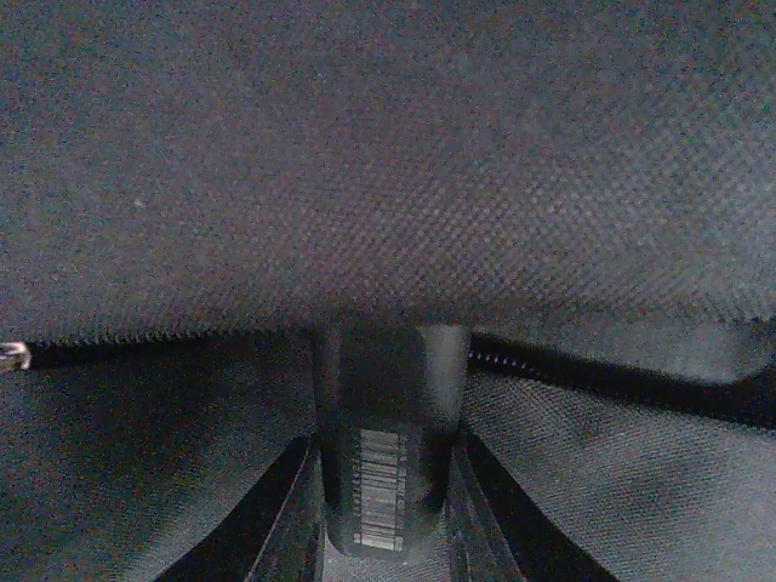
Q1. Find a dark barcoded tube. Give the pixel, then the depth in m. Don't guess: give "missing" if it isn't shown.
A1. (387, 376), 0.073 m

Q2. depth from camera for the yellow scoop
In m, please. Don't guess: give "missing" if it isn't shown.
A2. missing

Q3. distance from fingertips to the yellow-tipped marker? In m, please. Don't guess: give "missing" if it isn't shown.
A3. missing

